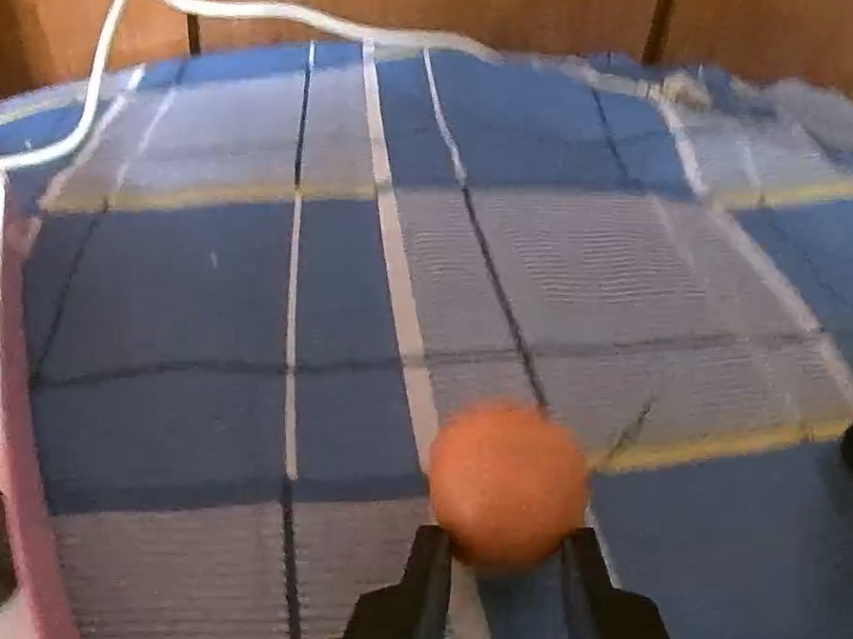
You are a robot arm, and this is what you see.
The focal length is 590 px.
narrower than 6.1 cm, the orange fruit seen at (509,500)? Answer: Yes
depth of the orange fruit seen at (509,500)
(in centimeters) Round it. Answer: 12 cm
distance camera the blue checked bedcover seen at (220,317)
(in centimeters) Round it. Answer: 18 cm
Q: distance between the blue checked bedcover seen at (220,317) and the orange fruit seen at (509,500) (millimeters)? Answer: 128 mm
